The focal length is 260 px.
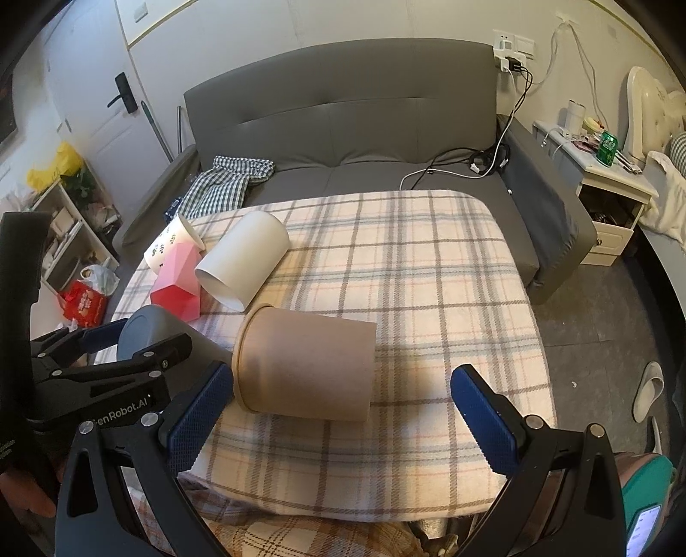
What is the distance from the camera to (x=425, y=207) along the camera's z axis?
1.103ft

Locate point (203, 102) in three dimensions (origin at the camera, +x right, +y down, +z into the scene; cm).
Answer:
(-53.6, -71.4, 72.3)

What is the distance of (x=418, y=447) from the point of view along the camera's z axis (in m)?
0.169

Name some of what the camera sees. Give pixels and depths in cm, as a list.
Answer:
- brown paper cup [304, 364]: 15.1 cm

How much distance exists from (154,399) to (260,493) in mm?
133

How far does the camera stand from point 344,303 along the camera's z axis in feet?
0.867

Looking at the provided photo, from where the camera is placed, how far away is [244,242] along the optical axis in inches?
9.96

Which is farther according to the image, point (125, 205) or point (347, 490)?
point (125, 205)

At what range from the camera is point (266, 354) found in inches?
6.04

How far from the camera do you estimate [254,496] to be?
157mm

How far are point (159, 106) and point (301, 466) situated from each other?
55.49 inches

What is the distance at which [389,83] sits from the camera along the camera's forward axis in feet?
2.062

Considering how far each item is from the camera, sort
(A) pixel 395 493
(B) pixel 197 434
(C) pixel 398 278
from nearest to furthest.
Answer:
(B) pixel 197 434 → (A) pixel 395 493 → (C) pixel 398 278

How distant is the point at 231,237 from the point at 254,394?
0.171m

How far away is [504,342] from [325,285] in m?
0.191

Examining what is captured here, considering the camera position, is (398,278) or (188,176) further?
(188,176)

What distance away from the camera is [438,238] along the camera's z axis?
0.981ft

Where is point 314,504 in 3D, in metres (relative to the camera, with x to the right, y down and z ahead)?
(-0.022, 0.165, 0.150)
